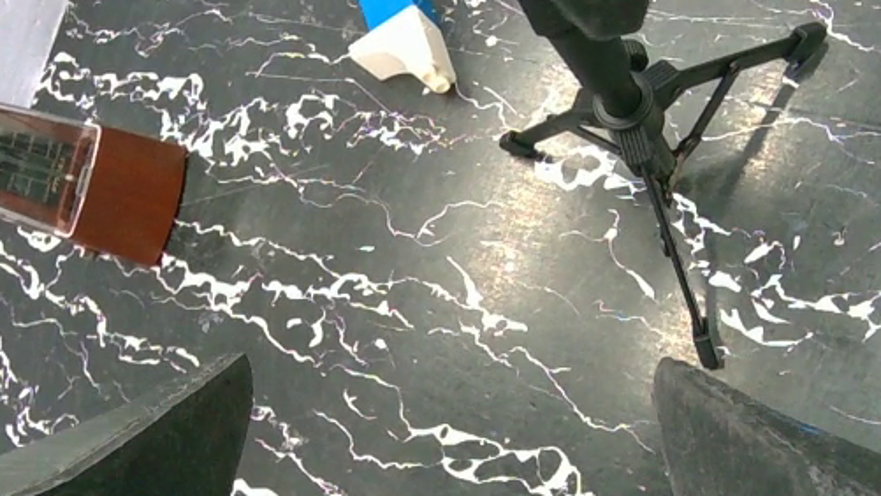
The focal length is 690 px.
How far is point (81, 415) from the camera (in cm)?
51.9
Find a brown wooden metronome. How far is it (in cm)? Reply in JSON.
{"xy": [99, 187], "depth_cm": 45.8}
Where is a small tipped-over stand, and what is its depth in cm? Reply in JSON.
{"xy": [623, 99], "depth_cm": 24.4}
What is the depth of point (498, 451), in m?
0.363
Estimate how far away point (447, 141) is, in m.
0.408
